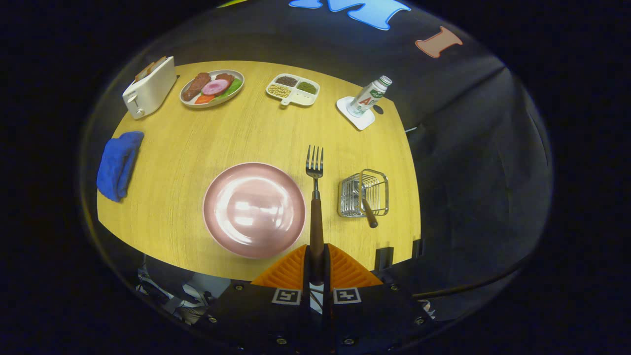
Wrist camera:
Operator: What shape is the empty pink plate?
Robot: Round
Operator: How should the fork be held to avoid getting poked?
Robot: Hold it by its dark handle and keep the prongs pointed away from people.
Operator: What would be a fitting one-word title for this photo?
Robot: Mealtime
Operator: From the camera, how far is the empty plate at 254,209 in mm?
Robot: 297 mm.
